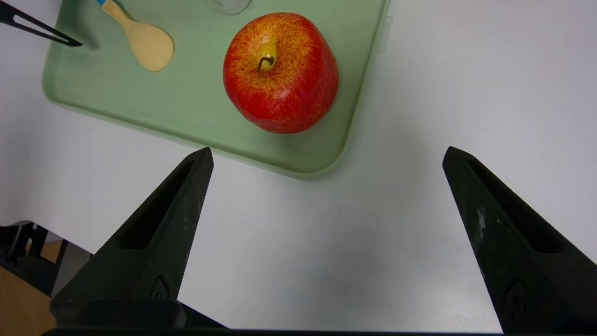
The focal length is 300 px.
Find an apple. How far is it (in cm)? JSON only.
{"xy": [281, 68], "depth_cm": 18.4}
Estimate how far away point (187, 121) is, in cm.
29.1
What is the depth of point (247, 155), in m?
0.27
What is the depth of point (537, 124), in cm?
19.7
